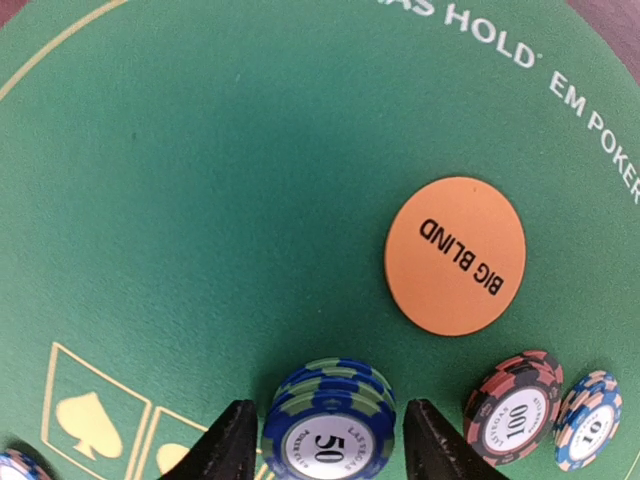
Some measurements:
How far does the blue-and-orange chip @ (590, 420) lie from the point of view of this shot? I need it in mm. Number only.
96
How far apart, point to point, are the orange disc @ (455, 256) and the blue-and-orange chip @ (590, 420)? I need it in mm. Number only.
99
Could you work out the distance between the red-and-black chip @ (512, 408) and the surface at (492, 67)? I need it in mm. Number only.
117
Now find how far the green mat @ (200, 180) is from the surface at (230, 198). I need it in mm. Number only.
11
